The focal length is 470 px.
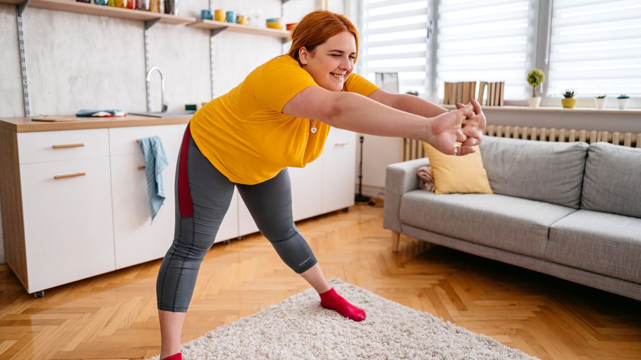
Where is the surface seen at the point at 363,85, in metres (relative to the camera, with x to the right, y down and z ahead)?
(0.14, -0.31, 1.53)

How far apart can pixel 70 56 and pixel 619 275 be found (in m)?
3.08

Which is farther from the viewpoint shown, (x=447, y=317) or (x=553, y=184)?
(x=553, y=184)

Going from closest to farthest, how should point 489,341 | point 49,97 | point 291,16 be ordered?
point 489,341
point 49,97
point 291,16

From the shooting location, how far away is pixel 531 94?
3.48 meters

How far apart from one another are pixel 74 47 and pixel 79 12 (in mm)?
205

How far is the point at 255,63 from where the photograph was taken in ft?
12.6

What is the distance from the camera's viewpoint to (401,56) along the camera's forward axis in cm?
422

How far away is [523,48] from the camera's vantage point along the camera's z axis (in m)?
3.49

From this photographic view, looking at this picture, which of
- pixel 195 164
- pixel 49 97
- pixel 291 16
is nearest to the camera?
pixel 195 164

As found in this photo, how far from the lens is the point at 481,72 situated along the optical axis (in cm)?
374

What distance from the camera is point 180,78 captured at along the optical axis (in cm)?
336

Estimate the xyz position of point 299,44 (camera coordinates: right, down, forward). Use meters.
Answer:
(-0.06, -0.39, 1.33)

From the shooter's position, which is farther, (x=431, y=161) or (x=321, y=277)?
(x=431, y=161)

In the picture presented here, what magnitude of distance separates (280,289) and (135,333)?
0.71 m

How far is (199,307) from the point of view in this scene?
7.09 ft

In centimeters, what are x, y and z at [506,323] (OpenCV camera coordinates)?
(80, 62, 203)

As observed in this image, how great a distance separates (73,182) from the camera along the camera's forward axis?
7.51ft

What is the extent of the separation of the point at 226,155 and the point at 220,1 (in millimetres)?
2380

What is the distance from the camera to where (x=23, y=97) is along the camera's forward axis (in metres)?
2.64

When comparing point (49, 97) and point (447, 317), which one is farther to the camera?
point (49, 97)

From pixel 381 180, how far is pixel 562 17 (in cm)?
197

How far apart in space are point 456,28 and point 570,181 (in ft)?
6.04
